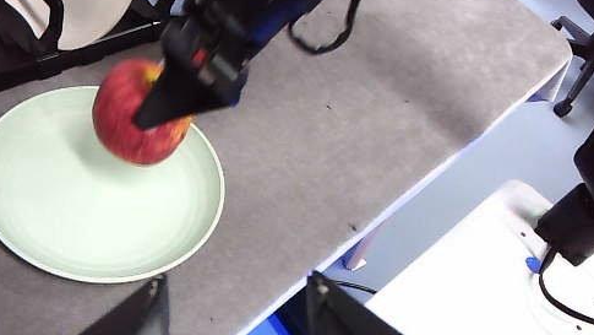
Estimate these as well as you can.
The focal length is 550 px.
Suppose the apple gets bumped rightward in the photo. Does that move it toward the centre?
yes
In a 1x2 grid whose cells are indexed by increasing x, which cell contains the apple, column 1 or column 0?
column 0
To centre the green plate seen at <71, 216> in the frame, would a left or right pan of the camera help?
left
